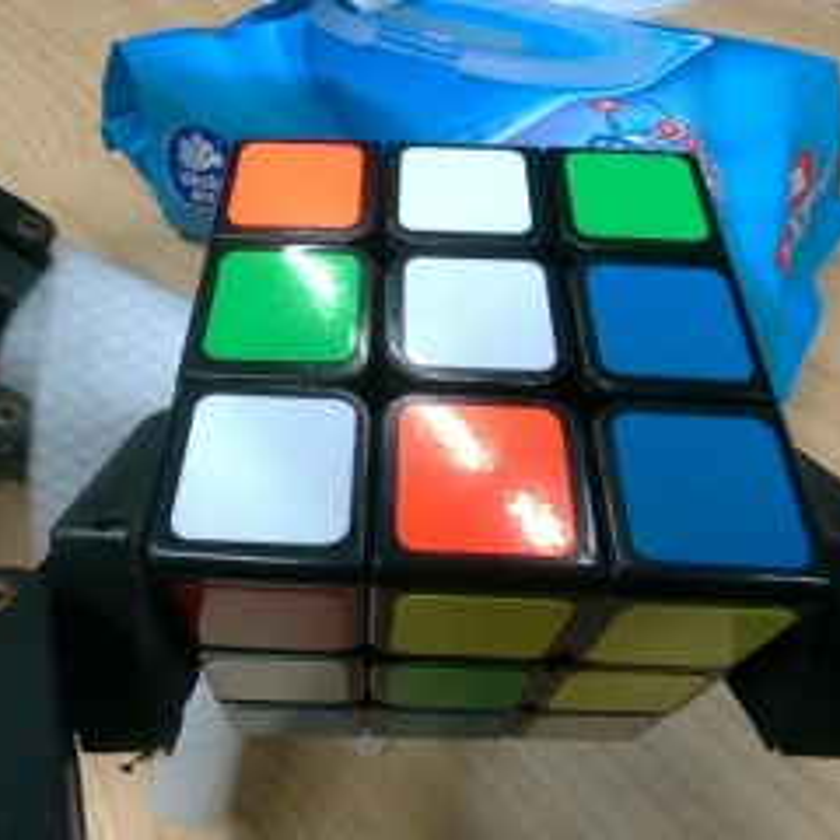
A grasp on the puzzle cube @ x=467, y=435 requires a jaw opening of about forty-nine millimetres.
